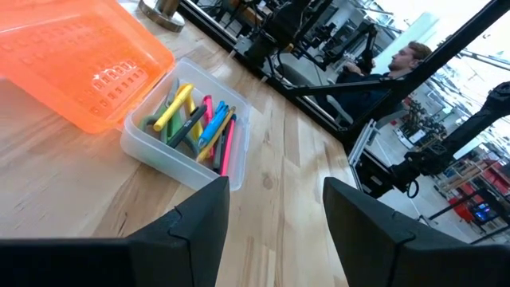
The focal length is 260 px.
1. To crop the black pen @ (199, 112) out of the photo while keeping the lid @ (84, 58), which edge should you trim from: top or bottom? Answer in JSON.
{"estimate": "bottom"}
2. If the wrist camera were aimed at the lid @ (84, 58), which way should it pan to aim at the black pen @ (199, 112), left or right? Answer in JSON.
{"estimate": "right"}
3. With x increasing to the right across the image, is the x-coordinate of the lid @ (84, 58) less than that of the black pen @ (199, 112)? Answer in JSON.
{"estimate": "yes"}
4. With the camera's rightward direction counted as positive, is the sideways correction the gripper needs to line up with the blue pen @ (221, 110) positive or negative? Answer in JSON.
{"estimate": "negative"}
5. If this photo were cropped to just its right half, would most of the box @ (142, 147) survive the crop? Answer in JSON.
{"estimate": "no"}
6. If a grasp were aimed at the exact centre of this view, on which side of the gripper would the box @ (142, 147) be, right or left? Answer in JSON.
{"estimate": "left"}
